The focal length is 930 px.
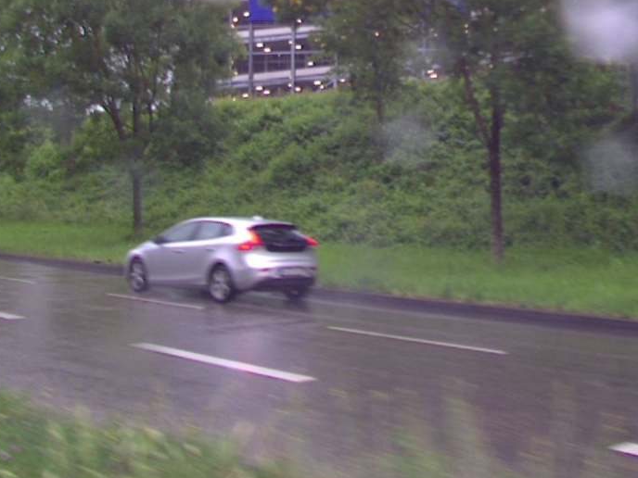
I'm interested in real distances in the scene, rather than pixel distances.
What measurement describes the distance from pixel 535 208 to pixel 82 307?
38.6 ft

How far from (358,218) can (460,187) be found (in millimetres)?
3230

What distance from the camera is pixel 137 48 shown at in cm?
2904

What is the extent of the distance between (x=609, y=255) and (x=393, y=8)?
7.13 metres

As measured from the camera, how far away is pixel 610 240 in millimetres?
20162

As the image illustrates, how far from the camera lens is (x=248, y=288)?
48.4 ft

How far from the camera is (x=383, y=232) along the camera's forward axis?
83.9 feet

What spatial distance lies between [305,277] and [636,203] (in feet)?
30.9

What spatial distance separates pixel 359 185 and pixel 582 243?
1180 centimetres

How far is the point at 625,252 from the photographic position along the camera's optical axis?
63.3ft

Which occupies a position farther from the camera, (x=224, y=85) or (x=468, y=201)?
(x=224, y=85)

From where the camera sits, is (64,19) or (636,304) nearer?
(636,304)

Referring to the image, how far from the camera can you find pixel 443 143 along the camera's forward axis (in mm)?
31282

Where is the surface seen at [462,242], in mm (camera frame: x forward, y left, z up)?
(23086, -3610, -78)

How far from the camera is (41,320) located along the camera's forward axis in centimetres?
1329

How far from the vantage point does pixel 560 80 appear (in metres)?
18.0

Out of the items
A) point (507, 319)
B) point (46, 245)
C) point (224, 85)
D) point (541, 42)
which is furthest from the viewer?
point (224, 85)

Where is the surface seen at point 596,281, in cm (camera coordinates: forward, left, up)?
(1664, -506, -75)

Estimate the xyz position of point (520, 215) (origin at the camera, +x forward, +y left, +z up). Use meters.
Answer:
(23.53, -5.21, 0.59)

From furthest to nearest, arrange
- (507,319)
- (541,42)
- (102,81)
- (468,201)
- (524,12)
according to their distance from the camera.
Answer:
(102,81) > (468,201) > (524,12) > (541,42) > (507,319)

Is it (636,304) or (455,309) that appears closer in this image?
(636,304)

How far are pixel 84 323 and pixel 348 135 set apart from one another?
78.4ft

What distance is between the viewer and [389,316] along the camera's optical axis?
14.6m
